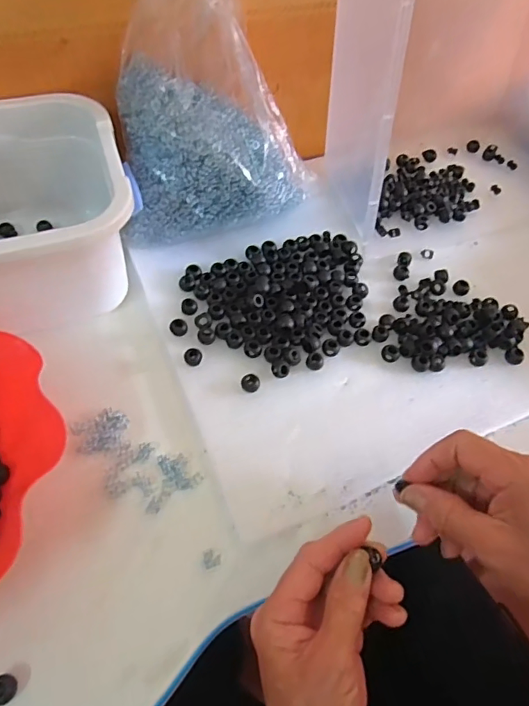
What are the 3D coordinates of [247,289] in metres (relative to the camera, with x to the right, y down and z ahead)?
(-0.016, -0.060, 0.456)

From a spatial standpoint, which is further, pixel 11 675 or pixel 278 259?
pixel 278 259

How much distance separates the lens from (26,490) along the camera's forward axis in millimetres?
357

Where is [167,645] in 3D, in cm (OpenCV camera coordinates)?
(-6.3, 18.8, 32.1)

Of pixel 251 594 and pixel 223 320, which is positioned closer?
pixel 251 594

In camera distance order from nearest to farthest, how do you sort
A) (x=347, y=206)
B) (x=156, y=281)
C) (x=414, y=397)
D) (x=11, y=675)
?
1. (x=11, y=675)
2. (x=414, y=397)
3. (x=156, y=281)
4. (x=347, y=206)

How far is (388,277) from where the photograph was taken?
1.593 ft

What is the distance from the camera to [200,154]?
0.435m

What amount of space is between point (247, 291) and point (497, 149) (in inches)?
15.83

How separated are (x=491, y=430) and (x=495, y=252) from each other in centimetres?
20.4

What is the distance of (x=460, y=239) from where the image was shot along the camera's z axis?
525 mm

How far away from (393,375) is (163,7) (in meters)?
0.371

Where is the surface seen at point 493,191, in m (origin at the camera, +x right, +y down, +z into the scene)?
(0.269, -0.189, 0.568)

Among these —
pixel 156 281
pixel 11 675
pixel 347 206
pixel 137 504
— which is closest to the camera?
pixel 11 675

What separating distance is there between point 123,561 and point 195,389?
0.456 ft

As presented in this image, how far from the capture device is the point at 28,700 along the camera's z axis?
0.302m

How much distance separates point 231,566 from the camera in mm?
347

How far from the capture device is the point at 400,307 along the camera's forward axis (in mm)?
464

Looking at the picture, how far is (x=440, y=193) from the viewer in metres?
0.547

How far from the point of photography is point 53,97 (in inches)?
17.07

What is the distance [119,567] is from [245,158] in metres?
0.356

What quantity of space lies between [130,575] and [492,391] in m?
0.326

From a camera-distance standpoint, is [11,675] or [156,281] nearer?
[11,675]
